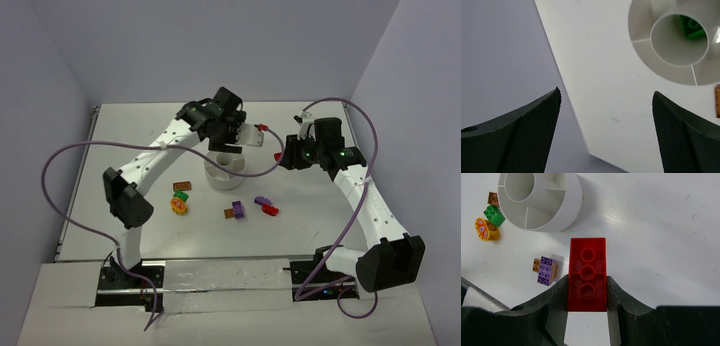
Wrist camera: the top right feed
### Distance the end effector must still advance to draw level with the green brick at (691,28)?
113 mm

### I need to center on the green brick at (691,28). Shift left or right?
Right

